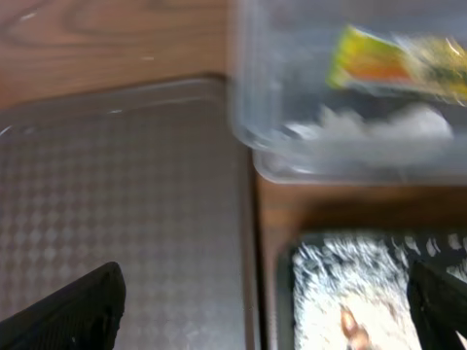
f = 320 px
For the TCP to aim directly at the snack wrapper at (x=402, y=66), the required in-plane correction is 0.111 m right and 0.045 m up.
